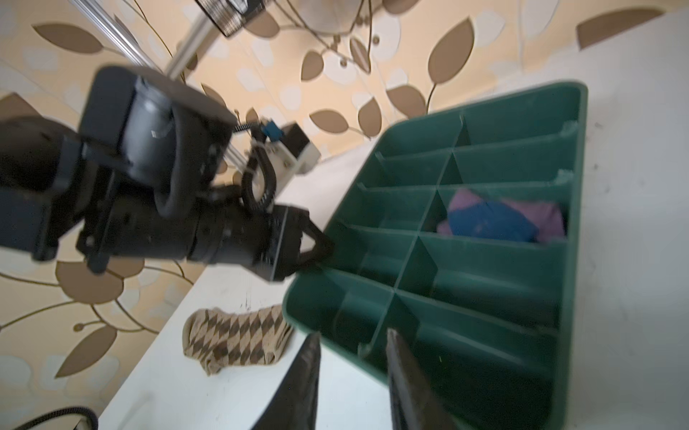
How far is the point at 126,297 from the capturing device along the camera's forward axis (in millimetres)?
625

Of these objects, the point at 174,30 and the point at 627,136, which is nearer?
the point at 627,136

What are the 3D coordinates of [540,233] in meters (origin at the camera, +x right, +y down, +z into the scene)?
(0.145, 0.017, 0.186)

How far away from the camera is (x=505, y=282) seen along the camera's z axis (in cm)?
21.9

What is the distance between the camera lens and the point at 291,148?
25.3 centimetres

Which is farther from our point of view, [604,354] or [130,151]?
[604,354]

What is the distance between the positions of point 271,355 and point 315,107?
558mm

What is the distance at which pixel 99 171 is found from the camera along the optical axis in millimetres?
153

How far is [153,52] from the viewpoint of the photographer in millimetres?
706

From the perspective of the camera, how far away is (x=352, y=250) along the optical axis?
0.323 meters

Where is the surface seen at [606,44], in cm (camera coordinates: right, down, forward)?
(39.1, -23.9, 37.2)

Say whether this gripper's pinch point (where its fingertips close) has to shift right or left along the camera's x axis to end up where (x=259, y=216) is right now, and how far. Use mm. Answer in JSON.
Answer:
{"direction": "left", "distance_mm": 84}

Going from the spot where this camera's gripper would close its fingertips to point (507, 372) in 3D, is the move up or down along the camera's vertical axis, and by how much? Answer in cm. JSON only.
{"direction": "down", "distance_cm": 6.8}

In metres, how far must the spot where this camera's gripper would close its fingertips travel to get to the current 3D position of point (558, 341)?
0.118

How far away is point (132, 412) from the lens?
17.85 inches

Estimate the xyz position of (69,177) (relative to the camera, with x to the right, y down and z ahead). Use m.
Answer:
(-0.162, -0.017, 0.138)

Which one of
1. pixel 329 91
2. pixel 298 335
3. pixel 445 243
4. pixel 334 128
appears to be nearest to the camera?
pixel 445 243

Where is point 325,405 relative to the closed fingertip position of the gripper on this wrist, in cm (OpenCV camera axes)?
(-2.8, 14.6, 16.3)

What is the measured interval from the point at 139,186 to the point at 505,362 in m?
0.295

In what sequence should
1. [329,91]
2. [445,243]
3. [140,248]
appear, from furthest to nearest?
1. [329,91]
2. [445,243]
3. [140,248]

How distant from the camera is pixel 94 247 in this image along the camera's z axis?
0.156 meters

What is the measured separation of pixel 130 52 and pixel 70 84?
171mm

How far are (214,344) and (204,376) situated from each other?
1.74 inches

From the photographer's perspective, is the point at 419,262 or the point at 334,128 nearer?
the point at 419,262

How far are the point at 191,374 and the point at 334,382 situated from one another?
0.321 m

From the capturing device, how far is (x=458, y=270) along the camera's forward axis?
24.6 cm

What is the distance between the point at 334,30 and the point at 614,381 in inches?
24.54
